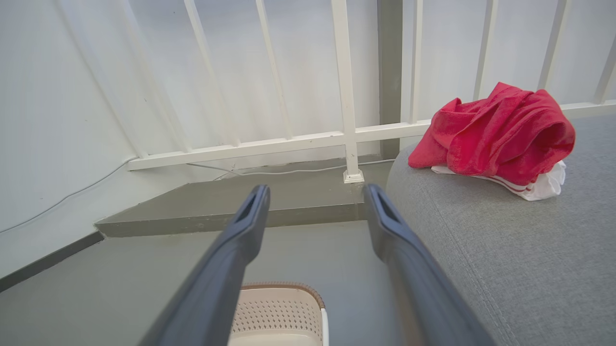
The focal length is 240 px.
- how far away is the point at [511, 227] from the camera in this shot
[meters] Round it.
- 0.26 m
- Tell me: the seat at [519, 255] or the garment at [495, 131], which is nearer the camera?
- the seat
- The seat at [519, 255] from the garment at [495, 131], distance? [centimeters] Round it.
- 14 cm
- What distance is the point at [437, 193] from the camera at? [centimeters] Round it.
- 35 cm
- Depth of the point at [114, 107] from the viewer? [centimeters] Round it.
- 80 cm
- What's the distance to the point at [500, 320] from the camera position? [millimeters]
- 203 mm
